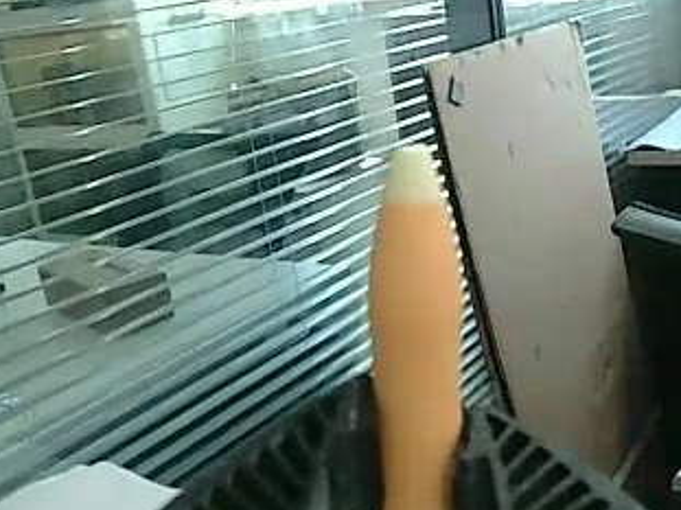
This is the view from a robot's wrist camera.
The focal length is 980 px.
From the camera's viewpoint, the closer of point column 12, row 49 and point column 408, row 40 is point column 12, row 49.
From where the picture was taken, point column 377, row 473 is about 4.9 inches away.
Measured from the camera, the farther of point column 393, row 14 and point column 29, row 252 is point column 393, row 14.
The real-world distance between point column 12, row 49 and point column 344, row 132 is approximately 15.9 inches.
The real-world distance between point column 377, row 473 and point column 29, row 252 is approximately 30.6 inches.
